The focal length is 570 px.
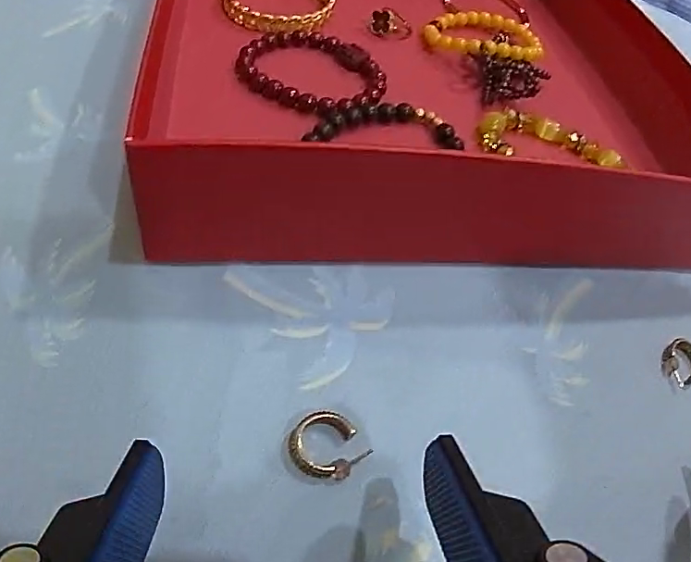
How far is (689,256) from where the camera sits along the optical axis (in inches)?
7.95

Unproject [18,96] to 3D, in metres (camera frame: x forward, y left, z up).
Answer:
(0.203, 0.136, 0.079)

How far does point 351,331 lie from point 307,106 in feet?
0.326

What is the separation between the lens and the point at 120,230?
17.3cm

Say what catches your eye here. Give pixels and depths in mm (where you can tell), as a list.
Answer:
- red tray (428, 230): 170 mm
- small ring (387, 21)

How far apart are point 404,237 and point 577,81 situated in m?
0.185

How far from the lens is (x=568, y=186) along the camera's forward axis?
0.521 ft

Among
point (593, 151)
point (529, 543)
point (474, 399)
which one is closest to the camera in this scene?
point (529, 543)

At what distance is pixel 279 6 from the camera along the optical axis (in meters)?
0.272

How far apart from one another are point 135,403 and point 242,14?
195mm

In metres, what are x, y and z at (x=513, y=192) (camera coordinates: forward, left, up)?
(0.159, -0.049, 0.026)

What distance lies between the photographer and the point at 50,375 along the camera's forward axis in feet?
0.461

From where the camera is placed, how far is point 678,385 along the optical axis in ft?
0.588

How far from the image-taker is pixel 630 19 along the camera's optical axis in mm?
265

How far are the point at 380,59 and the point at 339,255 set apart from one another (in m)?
0.127

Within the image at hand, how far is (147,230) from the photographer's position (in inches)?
6.05

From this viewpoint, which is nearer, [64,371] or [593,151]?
[64,371]
